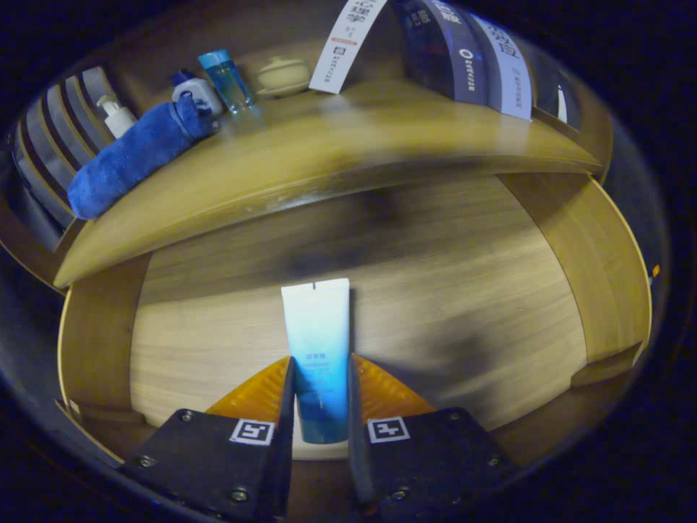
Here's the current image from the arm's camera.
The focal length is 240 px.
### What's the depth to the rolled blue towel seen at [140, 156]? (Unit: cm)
12.7 cm

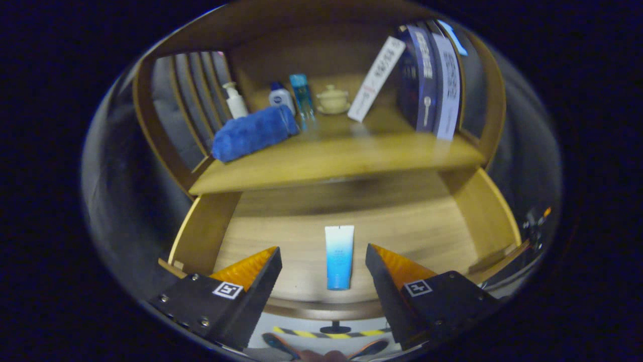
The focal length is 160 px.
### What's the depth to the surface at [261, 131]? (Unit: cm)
26.1 cm

